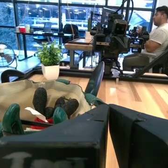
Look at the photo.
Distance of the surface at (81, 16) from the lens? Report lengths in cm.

That's 420.5cm.

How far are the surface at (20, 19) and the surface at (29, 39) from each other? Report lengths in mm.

About 632mm.

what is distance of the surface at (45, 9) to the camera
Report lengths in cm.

Looks like 429.2cm.

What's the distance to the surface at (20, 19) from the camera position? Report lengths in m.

I'd say 4.460m.

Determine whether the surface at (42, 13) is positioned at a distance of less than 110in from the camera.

No

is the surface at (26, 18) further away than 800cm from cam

No

